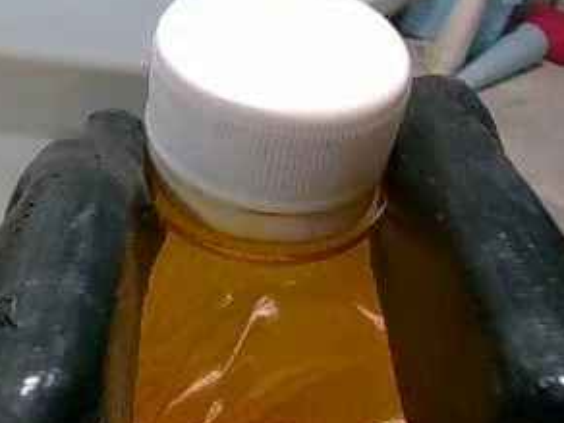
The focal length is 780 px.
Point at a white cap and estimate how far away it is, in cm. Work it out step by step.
Location: (277, 97)
Opposite edges: (152, 70), (400, 120)
Size in the image = √((400 − 152)² + (120 − 70)²) = 253 px
True size ≈ 2.6 cm
Distance = focal length × true size ÷ size in the image = 780 × 2.6 ÷ 253 = 8.0 cm
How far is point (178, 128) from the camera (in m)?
0.078
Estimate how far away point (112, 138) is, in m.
0.085
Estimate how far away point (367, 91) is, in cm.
7.6
